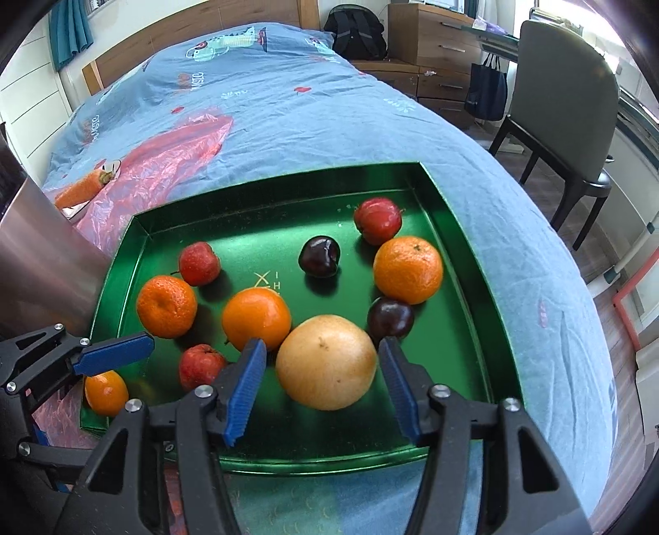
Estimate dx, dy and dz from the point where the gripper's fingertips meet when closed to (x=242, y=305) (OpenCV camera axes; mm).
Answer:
(-45, -20, 6)

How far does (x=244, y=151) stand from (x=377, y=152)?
169 mm

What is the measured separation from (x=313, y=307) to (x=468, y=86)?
1748 mm

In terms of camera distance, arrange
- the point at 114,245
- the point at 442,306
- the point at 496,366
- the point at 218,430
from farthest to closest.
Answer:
the point at 114,245, the point at 442,306, the point at 496,366, the point at 218,430

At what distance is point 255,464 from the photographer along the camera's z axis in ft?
0.369

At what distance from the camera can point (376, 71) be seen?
3.311 feet

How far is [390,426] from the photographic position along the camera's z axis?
0.122 metres

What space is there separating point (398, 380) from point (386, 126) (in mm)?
335

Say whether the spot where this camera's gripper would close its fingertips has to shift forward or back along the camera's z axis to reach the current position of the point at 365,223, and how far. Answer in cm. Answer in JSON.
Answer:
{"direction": "forward", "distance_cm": 4.7}

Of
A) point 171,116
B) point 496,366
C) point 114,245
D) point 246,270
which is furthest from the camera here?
point 171,116

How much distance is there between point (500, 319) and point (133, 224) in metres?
0.324

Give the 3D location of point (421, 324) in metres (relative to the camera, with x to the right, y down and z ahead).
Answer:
(0.064, 0.032, 0.154)

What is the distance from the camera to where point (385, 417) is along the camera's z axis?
12.6cm

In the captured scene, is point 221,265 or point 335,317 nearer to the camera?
point 335,317

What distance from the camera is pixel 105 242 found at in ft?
0.715

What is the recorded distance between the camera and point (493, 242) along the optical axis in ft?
0.568

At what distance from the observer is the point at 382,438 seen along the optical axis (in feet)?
0.390

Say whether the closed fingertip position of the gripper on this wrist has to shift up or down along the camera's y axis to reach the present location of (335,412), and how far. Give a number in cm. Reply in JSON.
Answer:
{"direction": "down", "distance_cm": 4.3}

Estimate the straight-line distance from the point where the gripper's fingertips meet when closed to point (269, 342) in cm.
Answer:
3.1

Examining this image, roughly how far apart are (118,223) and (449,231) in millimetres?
348

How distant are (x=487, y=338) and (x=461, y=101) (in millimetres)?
1714

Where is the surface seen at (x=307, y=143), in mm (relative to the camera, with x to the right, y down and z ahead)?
(-18, -165, 284)

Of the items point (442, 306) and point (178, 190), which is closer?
point (442, 306)

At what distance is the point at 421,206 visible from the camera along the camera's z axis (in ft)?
0.686

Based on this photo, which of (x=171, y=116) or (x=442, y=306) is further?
(x=171, y=116)

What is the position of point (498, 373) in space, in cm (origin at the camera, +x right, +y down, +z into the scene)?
(10.6, 5.8, 11.6)

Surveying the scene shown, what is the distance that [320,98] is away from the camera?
1.328ft
